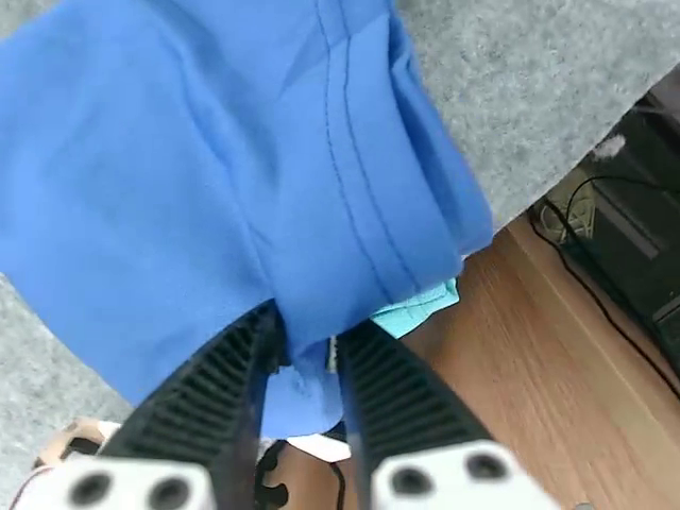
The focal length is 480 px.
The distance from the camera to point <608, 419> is 263mm.
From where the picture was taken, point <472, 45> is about 182mm away.
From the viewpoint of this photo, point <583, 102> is 190mm away.
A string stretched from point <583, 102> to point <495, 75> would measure 37mm.
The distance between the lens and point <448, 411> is 91mm.
